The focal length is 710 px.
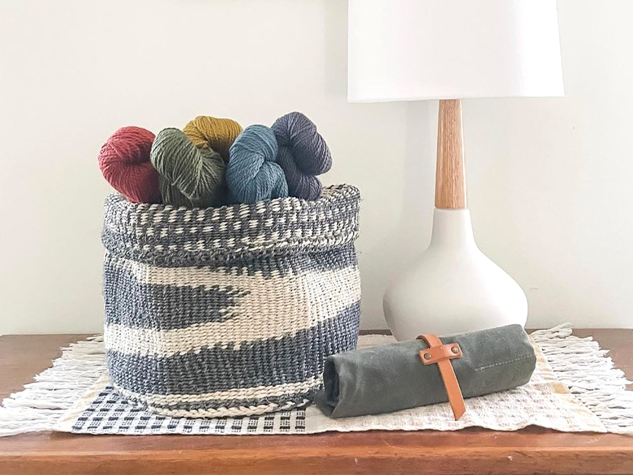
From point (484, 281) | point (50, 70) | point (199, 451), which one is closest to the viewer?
point (199, 451)

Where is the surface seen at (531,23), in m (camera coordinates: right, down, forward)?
(0.26, -0.26, 0.85)

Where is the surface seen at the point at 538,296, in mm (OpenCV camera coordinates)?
(365, 97, 1165)

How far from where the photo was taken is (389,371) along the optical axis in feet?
2.51

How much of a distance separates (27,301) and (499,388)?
0.77 m

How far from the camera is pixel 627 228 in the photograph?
1146 millimetres

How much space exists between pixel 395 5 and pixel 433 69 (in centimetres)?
9

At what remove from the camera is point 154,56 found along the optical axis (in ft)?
3.65

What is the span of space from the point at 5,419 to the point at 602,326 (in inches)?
35.4

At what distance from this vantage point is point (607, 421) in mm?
754

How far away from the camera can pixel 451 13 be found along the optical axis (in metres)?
0.82

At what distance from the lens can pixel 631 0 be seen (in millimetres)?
1099

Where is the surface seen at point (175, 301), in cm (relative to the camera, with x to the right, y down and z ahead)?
(-15, 7, 77)

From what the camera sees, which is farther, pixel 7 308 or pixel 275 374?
pixel 7 308

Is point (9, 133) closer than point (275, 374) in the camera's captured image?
No

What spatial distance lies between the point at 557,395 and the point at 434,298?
0.19 meters

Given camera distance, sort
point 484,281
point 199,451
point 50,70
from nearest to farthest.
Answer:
point 199,451 → point 484,281 → point 50,70

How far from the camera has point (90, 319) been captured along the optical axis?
1.17m

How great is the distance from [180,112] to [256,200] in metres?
0.42

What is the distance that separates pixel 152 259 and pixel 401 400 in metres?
0.31

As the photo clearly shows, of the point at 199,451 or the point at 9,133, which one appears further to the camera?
the point at 9,133

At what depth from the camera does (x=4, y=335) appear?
1159 millimetres

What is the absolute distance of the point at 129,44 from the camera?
1109mm
